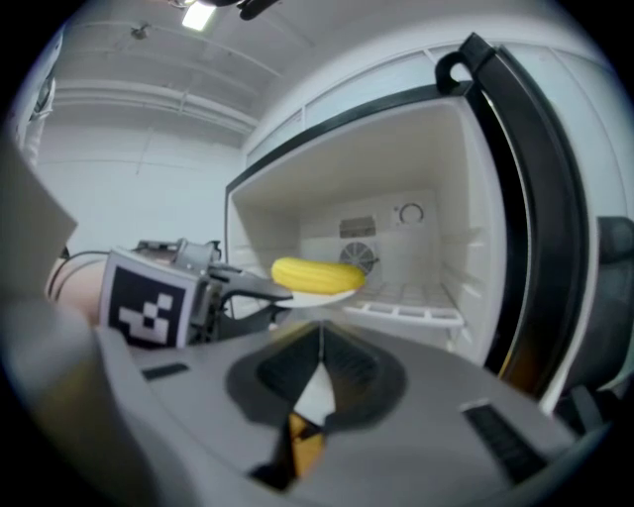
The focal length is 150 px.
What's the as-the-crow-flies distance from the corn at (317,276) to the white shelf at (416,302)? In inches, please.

Close to 5.3 in.

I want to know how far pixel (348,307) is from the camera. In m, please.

Looks like 0.173 m.

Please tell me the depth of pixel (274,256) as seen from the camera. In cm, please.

Roughly 34.7 cm from the viewpoint.

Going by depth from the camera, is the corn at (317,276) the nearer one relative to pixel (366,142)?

No

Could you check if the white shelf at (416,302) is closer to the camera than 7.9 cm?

No

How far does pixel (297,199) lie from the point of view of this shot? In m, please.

I'd estimate 0.301 m.

